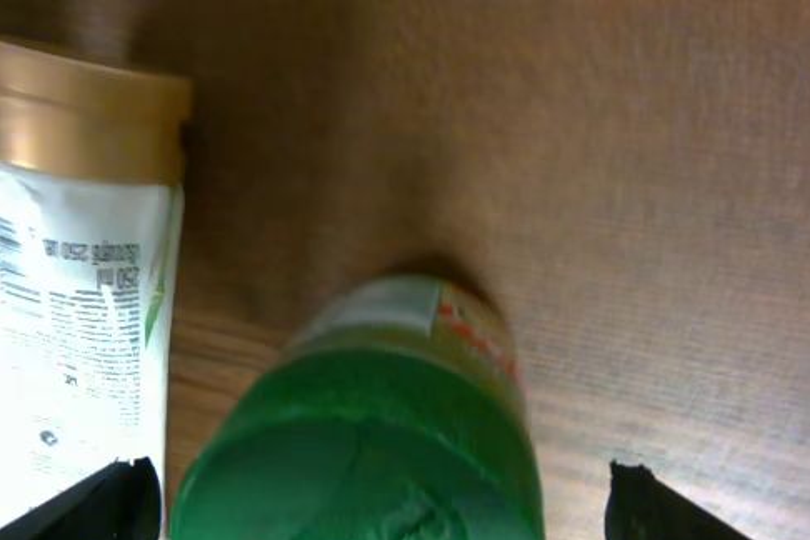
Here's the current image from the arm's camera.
Based on the wrist camera, what up or down move of the end effector aligns it with the barcode at <25, 299>? Give it in cm.

1.5 cm up

Distance the end effector must still advance to draw even with the barcode at <25, 299>? Give it in cm.

5.0 cm

How far is the barcode at <25, 299> displaced sideways from the gripper fingers? Give it in cm.

8.6 cm to the left

